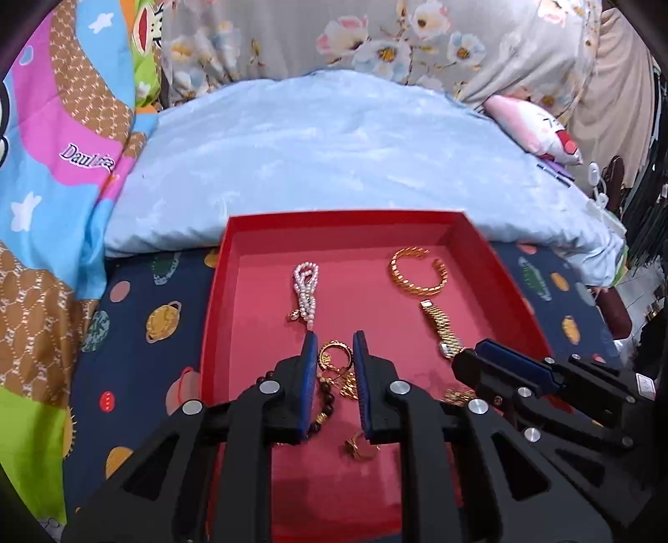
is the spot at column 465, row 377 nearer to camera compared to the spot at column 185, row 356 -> yes
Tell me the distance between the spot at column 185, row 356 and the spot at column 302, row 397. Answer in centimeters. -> 14.7 cm
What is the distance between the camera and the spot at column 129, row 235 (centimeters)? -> 20.8 cm
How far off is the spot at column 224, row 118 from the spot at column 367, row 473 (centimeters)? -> 62.1 cm
